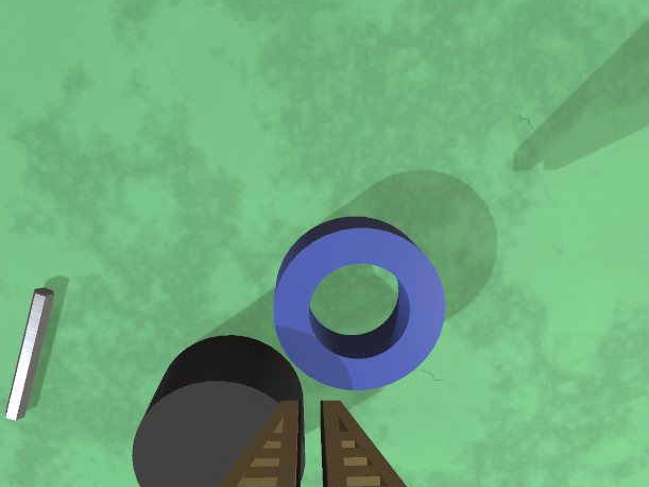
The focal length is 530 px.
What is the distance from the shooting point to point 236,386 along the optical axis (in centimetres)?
15.5

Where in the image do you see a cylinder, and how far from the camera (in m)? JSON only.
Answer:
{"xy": [209, 415], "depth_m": 0.157}

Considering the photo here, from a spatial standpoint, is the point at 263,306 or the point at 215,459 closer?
the point at 215,459

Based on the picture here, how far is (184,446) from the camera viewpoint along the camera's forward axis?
0.522ft

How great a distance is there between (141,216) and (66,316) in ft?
0.149

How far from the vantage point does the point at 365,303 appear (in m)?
0.187

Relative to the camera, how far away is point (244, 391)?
0.511ft

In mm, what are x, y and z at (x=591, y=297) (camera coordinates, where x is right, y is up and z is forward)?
(94, -19, 191)

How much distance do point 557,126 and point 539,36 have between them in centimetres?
2.9

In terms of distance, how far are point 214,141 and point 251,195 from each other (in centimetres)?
2.1

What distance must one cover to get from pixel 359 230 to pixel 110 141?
0.085 meters

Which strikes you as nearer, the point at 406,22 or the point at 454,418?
the point at 406,22

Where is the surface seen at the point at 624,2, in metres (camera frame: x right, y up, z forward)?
(0.093, 0.075, 0.168)

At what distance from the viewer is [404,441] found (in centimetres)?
20.1

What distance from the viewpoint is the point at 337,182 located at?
0.176 meters

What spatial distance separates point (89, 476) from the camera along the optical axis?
197mm

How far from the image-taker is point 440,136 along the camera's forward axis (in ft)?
0.573
